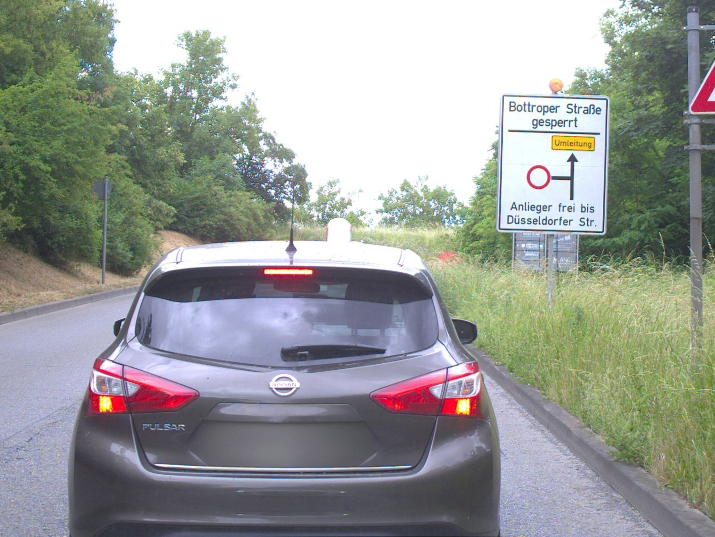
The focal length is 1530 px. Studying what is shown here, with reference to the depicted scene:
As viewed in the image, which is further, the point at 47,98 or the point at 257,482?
the point at 47,98

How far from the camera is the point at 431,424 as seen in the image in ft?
19.5

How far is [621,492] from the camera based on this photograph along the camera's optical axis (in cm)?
947

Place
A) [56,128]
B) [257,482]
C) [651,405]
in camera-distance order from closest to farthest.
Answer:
[257,482] < [651,405] < [56,128]

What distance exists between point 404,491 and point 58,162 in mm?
28808

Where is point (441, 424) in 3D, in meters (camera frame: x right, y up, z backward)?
(0.33, -0.60, -5.92)

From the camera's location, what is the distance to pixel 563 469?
34.9 feet

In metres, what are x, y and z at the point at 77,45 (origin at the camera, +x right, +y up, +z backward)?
(-6.84, 5.39, -37.52)

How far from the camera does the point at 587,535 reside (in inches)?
321

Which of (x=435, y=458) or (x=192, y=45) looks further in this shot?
(x=192, y=45)

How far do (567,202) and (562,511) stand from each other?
13.6m

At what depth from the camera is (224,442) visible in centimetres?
557

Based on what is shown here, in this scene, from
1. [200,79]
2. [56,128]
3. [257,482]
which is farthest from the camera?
[200,79]

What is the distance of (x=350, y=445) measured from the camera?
5851mm

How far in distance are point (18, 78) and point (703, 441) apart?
96.1 feet

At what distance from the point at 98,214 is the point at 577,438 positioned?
3250 centimetres

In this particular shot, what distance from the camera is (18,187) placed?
111ft

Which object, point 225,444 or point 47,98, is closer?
point 225,444

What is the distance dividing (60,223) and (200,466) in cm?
3731

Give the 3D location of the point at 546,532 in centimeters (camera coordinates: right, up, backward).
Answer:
(101, -140, -817)

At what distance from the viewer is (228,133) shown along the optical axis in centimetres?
7680

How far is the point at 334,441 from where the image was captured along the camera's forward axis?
5840 millimetres

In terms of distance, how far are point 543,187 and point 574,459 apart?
37.5ft
